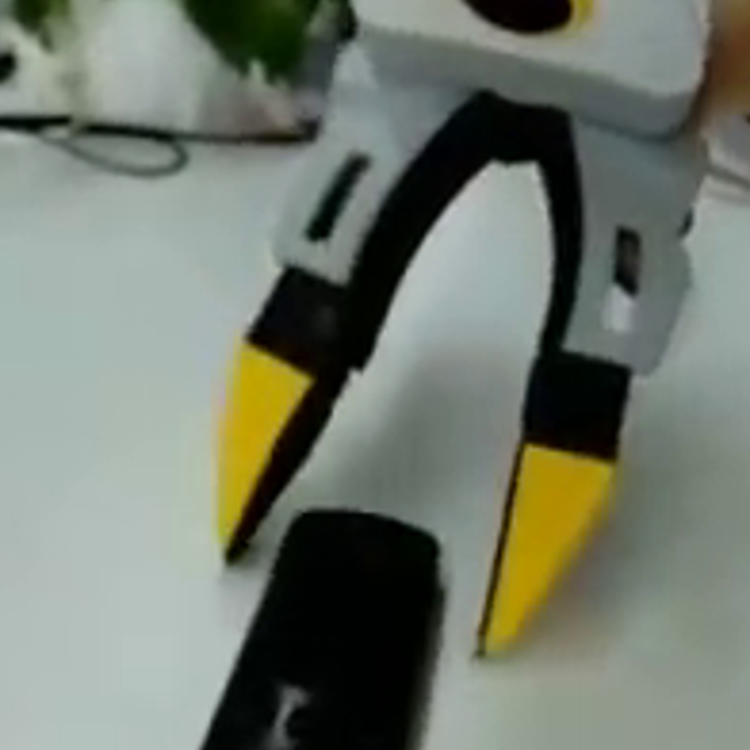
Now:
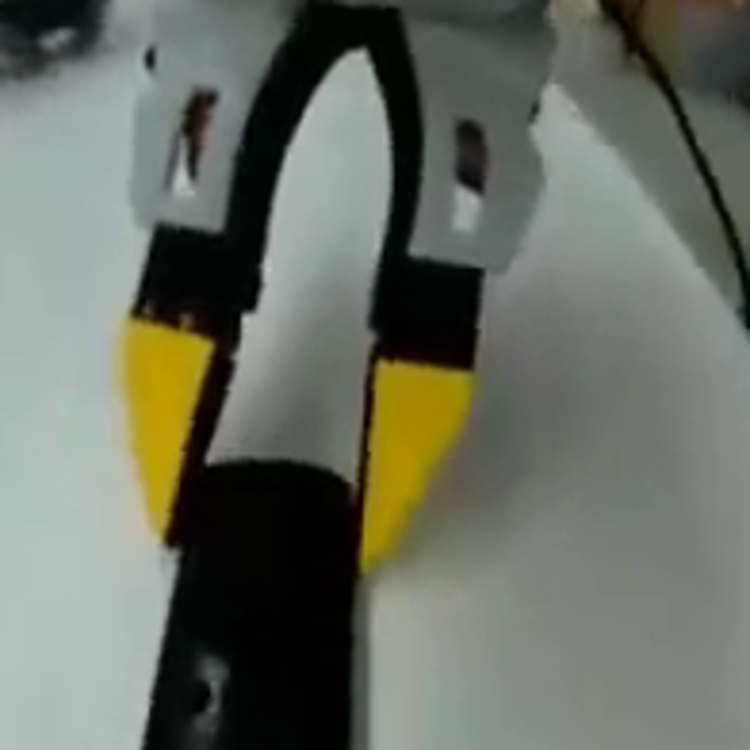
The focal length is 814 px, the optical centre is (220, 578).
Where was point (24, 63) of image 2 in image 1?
hidden
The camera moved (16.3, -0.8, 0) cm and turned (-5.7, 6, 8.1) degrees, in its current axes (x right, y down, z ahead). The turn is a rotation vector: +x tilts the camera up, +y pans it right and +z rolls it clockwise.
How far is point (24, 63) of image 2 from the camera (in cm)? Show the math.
In image 1: hidden, so can't triangulate
Depth by eye: about 51.5 cm
